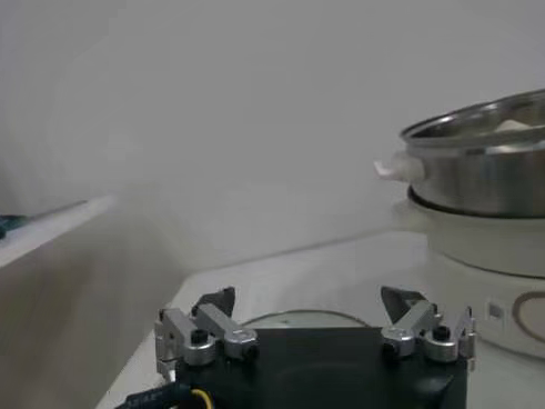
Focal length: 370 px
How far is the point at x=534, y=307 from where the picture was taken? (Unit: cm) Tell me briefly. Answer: Maybe 29.7 cm.
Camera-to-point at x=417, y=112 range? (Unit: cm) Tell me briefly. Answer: 67.3 cm, roughly.
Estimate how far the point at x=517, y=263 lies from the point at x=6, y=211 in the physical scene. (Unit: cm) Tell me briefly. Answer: Roughly 92.9 cm in a straight line.
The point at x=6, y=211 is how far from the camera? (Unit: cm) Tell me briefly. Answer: 80.3 cm.
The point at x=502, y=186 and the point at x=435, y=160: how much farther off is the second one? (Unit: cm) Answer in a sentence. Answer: The point at x=435, y=160 is farther by 4.9 cm.
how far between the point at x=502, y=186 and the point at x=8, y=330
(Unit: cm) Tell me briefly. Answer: About 103.6 cm.
